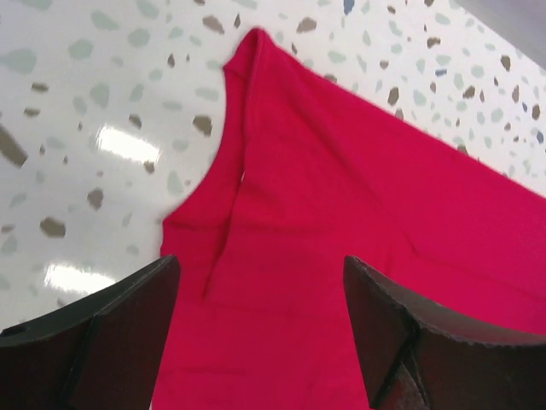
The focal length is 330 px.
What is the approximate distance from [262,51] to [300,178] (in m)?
0.120

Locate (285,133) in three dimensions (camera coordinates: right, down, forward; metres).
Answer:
(0.006, -0.069, 0.312)

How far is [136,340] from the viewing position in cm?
10.1

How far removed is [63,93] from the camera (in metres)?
0.259

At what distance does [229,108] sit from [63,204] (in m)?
0.159

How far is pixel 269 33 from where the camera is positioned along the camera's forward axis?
1.004 feet

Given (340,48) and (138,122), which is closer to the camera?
(138,122)

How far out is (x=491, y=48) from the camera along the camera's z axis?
0.389 meters

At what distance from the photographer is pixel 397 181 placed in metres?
0.354

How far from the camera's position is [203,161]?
295 millimetres

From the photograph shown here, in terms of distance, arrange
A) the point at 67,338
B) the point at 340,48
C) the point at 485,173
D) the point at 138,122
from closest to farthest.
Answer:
the point at 67,338, the point at 138,122, the point at 340,48, the point at 485,173

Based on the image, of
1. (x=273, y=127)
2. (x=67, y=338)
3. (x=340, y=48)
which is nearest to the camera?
(x=67, y=338)

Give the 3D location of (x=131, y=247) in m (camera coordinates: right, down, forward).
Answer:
(-0.124, 0.033, 0.280)

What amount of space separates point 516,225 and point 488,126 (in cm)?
12.9

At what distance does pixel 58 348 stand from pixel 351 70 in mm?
338

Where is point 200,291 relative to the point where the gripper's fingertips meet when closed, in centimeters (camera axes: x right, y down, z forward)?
(-6.2, 5.0, 14.9)

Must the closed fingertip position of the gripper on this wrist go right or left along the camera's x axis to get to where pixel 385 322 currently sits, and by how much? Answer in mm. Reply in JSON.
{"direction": "right", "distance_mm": 38}

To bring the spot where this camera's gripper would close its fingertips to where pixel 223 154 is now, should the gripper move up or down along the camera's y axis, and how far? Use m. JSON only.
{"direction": "up", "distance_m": 0.072}

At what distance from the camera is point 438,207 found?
373 mm

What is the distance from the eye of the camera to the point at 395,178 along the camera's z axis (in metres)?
0.353

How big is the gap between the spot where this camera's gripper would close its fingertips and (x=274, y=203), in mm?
168

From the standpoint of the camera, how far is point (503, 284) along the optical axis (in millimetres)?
411

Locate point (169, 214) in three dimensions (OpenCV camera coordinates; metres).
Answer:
(-0.095, 0.006, 0.288)

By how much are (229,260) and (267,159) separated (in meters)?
0.099

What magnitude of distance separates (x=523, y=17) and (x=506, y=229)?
0.252m

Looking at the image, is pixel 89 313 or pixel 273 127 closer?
pixel 89 313
